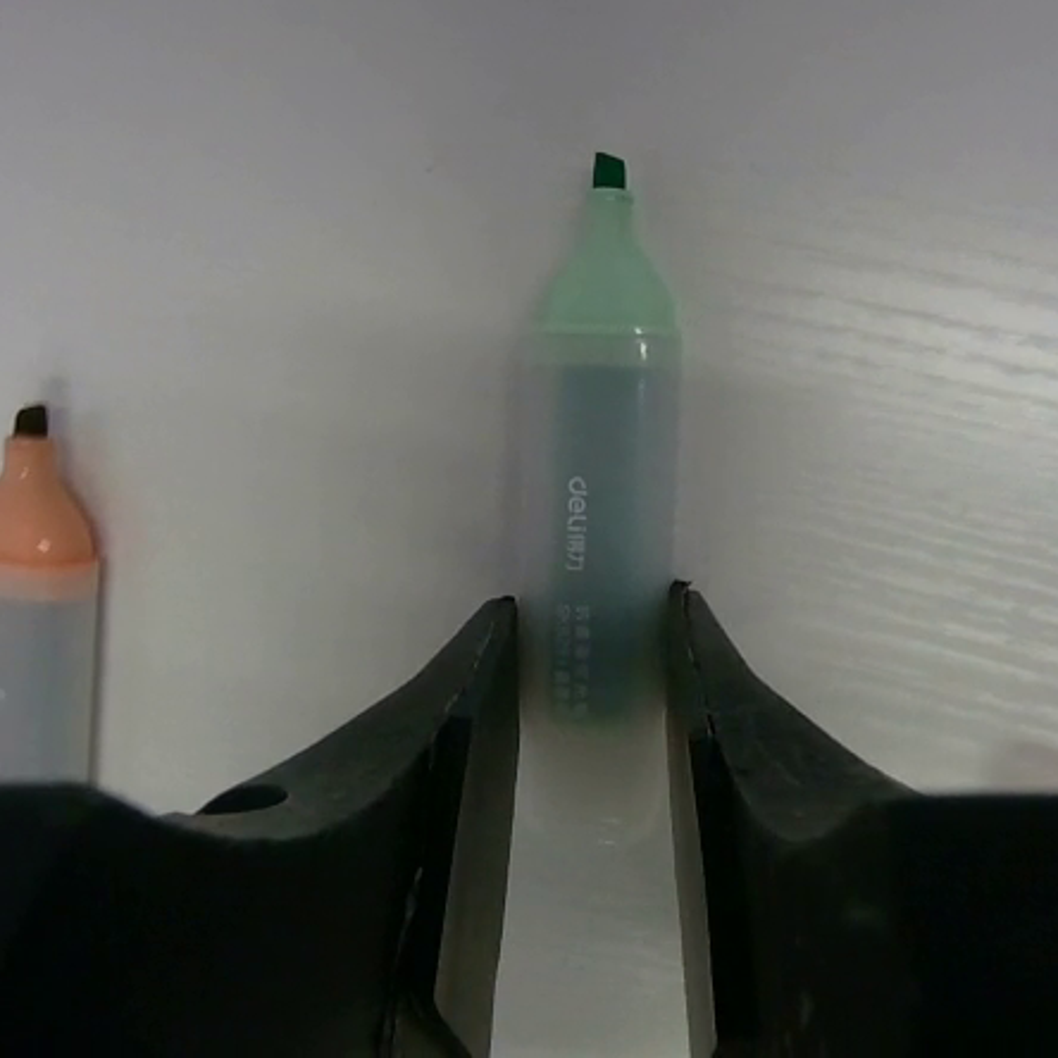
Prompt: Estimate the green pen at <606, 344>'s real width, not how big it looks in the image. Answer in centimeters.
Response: 2.2 centimeters.

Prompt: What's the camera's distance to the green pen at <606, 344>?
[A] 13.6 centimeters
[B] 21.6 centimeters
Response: [A]

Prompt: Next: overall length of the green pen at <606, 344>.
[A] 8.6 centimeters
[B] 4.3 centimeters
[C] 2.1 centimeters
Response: [A]

